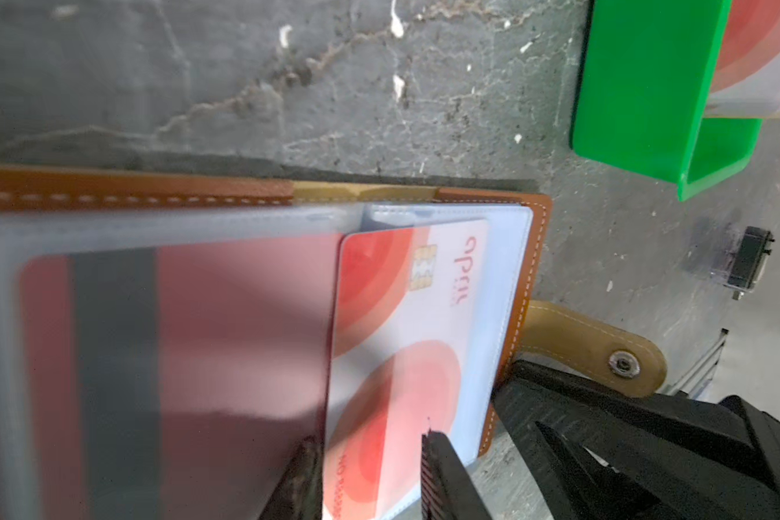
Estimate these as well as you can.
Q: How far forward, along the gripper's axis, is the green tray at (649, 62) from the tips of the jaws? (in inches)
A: 2.6 in
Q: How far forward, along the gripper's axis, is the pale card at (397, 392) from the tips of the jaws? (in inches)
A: 0.7 in
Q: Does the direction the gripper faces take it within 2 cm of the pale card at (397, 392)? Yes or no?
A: Yes
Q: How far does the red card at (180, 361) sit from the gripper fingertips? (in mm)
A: 52 mm
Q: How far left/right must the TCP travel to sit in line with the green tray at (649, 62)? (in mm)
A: 86 mm to the right
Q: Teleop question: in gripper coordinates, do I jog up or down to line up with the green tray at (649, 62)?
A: Up
